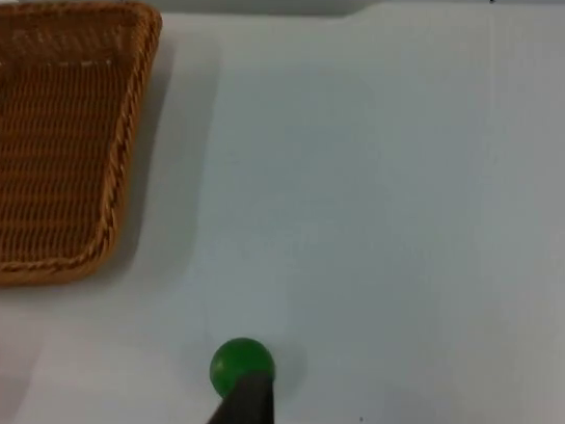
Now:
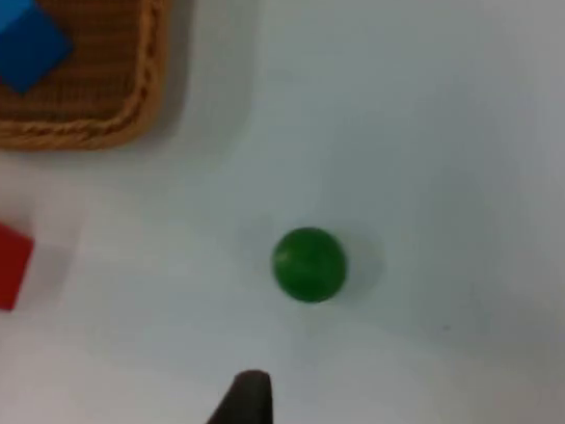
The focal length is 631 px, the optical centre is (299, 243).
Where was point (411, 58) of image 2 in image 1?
[324, 208]
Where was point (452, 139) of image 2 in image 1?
[359, 269]
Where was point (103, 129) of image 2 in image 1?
[68, 264]
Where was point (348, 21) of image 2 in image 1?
[273, 182]
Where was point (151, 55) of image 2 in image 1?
[112, 206]
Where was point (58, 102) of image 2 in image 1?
[29, 249]
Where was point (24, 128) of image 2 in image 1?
[1, 267]
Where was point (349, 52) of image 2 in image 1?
[274, 205]
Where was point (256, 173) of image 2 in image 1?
[198, 300]
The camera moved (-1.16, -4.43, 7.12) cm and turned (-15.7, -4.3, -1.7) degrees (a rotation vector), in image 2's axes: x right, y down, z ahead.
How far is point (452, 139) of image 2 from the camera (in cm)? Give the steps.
In image 1: (359, 269)
Lens distortion: small
Without the rotation = (359, 269) rotated by (15.7, 4.3, 1.7) degrees = (412, 95)
Shift in y = 95 − 139 = -44 px
Pixels from centre = 95 − 243 = -148 px
Depth = (focal length × move down − pixels from centre × move ahead) / shift = (631 × (-4.43) − (-148) × 7.12) / (-44) = (-2795.33 − (-1053.76)) / (-44) = -1741.57 / (-44) = 39.6 cm
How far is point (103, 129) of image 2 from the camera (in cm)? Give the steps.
In image 1: (68, 264)
Lens distortion: small
Without the rotation = (68, 264) rotated by (15.7, 4.3, 1.7) degrees = (117, 83)
Shift in y = 83 − 129 = -46 px
Pixels from centre = 83 − 243 = -160 px
Depth = (focal length × move down − pixels from centre × move ahead) / shift = (631 × (-4.43) − (-160) × 7.12) / (-46) = (-2795.33 − (-1139.2)) / (-46) = -1656.13 / (-46) = 36.0 cm
